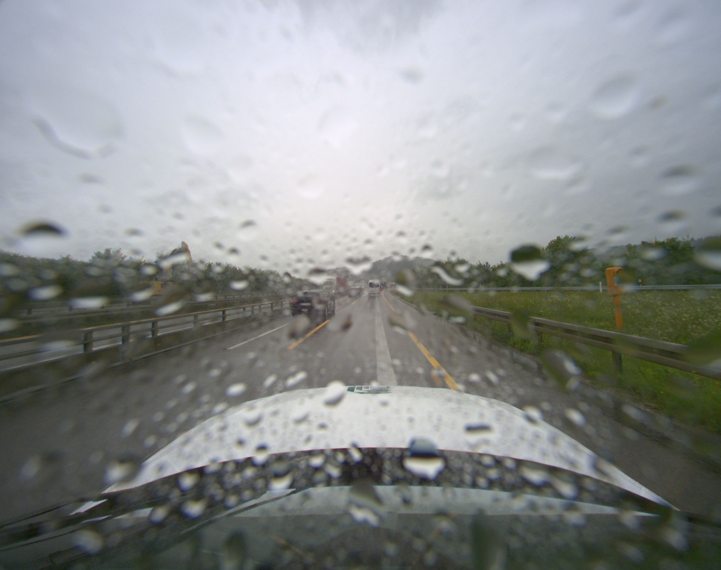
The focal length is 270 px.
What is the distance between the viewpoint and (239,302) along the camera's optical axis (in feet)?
86.7

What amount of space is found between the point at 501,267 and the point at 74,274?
65557 millimetres

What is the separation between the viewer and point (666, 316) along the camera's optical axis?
8499 millimetres

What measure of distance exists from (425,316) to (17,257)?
4444 centimetres

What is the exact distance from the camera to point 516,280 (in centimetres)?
4291

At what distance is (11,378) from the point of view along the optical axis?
3.93 meters

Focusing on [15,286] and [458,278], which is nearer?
[15,286]

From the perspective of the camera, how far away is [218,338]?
874 cm

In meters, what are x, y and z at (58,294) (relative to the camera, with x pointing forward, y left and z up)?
(32.22, 36.70, -1.24)

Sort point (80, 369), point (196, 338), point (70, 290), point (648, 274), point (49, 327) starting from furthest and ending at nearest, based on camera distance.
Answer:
point (70, 290) → point (648, 274) → point (49, 327) → point (196, 338) → point (80, 369)

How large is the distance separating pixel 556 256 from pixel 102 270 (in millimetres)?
63588

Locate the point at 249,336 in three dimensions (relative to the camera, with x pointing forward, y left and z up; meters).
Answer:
(8.69, 3.74, -1.68)

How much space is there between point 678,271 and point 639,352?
105 ft

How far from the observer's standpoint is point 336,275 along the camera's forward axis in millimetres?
60748

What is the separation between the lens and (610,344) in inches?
168

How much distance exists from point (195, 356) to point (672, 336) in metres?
11.8

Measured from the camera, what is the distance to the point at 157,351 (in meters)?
6.45

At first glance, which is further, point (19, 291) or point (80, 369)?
point (19, 291)

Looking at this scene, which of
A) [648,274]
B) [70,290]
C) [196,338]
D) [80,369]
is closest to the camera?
[80,369]

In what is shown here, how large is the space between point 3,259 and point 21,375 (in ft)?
136

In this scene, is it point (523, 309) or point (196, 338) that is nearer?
point (196, 338)

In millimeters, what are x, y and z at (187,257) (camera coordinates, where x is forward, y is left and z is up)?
(37734, 24860, 3558)

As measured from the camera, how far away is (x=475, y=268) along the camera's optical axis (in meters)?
55.9
